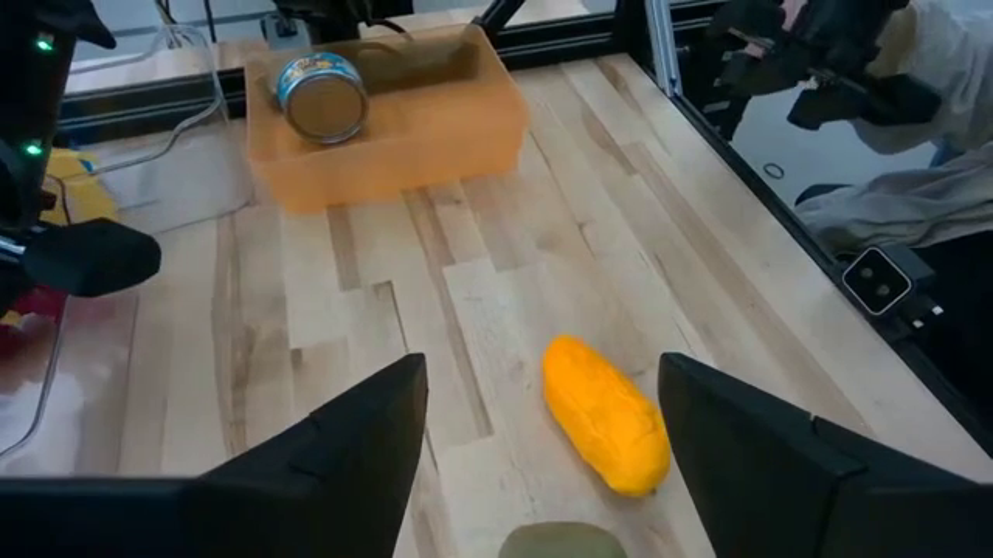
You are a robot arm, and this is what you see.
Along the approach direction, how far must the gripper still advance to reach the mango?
Approx. 16.5 centimetres.
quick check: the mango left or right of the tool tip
For the mango, it's right.
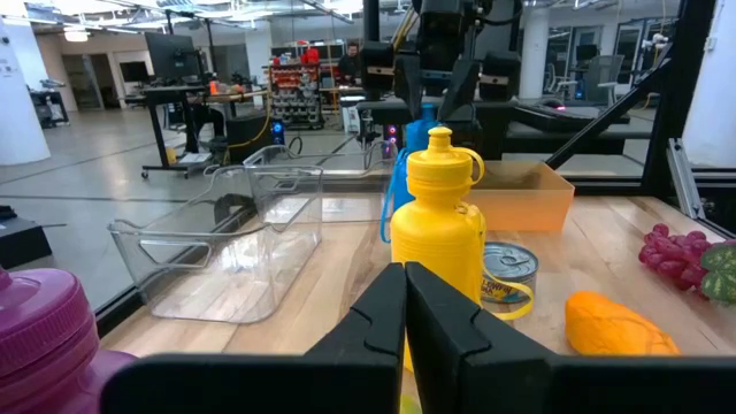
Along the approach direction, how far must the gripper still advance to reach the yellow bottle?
Approx. 14.2 centimetres.
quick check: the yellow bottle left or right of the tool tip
For the yellow bottle, it's right.
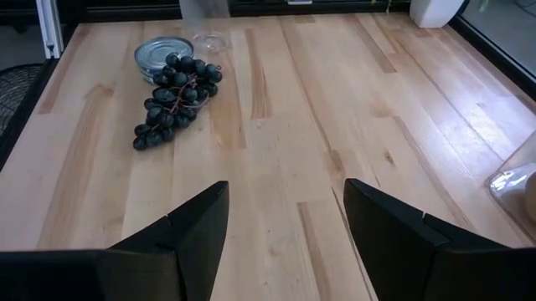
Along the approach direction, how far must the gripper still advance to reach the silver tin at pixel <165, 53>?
Approx. 32.5 centimetres.
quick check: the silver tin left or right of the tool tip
For the silver tin, it's left.
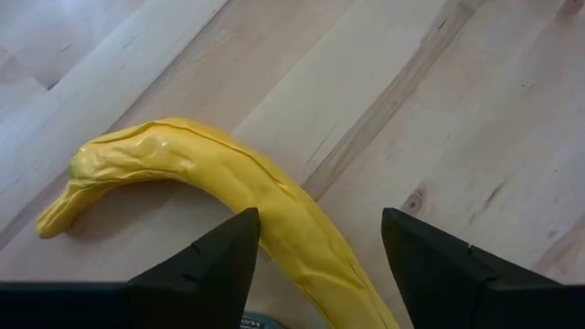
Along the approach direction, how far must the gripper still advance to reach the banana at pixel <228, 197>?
Approx. 0.8 centimetres.
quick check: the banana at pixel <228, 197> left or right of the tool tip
For the banana at pixel <228, 197>, it's left.
